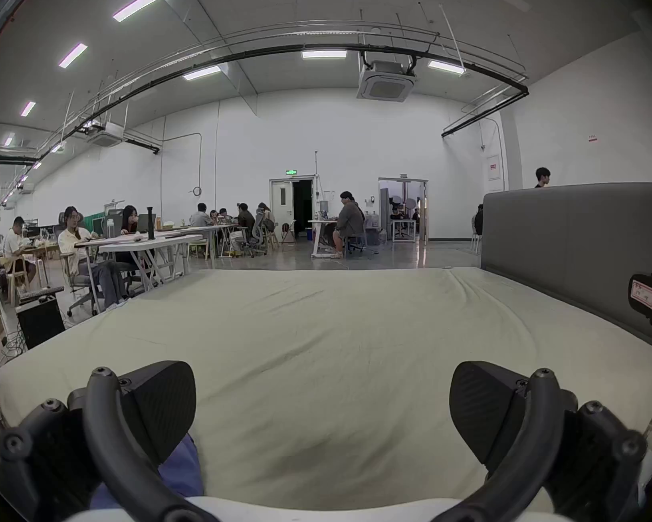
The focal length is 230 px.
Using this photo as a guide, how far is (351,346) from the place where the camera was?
56.5 centimetres

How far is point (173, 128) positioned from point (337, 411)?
9.86 meters

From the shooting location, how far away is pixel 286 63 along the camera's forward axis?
4.70 meters

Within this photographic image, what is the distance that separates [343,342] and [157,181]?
30.947ft

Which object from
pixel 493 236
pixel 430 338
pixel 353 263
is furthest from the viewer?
pixel 353 263

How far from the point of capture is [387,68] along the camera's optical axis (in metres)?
2.90

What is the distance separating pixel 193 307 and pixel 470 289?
4.005 ft

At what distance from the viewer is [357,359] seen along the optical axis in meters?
0.51

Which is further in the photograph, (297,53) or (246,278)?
(297,53)

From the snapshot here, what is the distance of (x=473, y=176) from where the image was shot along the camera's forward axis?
6.73 metres

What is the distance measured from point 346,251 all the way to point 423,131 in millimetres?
5453

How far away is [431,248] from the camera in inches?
237.53

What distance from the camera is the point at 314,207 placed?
7022 millimetres

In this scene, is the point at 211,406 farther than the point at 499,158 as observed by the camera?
No

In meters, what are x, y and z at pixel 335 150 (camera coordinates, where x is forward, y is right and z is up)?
(6.696, 0.332, 3.513)

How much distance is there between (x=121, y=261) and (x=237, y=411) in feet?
8.77

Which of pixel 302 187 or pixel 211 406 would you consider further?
pixel 302 187

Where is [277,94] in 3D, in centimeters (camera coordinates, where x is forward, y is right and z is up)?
(625.0, -163.4, 563.8)

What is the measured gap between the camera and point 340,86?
20.049 ft

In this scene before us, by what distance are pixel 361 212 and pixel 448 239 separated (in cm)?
459.4

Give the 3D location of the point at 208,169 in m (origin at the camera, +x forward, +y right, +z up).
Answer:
(6.707, -4.042, 3.120)

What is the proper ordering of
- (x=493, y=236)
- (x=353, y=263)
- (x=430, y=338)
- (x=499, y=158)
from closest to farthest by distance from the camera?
(x=430, y=338), (x=493, y=236), (x=353, y=263), (x=499, y=158)

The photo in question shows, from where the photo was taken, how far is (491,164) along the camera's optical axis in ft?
20.35
